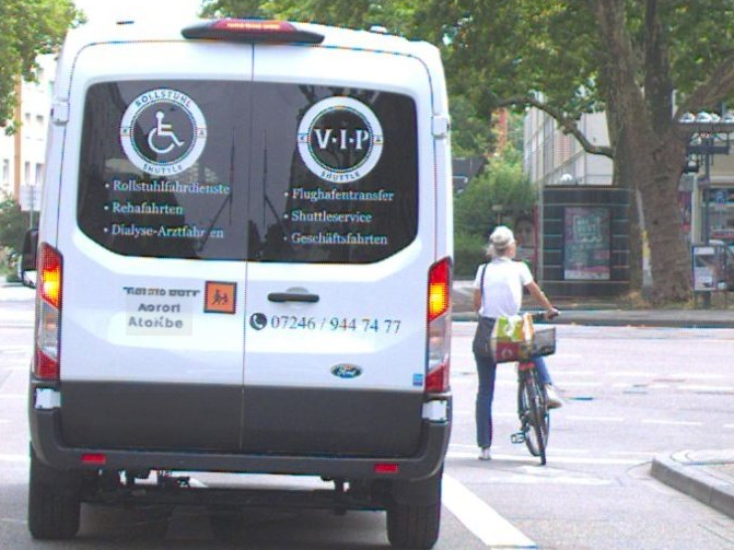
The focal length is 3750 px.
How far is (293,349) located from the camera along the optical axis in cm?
1740

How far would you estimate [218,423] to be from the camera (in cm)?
1737

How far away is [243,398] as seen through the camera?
17338 millimetres

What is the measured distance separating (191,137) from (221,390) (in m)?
1.18

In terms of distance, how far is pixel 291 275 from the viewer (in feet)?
57.3

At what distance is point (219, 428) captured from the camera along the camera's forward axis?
17.4 meters

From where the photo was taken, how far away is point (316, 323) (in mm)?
17443

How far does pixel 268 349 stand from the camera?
1739cm

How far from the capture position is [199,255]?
1744cm

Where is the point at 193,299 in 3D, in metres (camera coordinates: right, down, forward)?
(-0.81, 0.11, 17.40)

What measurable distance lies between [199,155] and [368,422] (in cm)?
146

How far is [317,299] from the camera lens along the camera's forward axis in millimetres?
17381

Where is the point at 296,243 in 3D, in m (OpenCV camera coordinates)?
(-0.33, -0.15, 17.44)

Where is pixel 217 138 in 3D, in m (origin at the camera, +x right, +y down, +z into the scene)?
(-0.71, -0.64, 17.67)

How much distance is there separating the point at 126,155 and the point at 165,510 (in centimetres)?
195
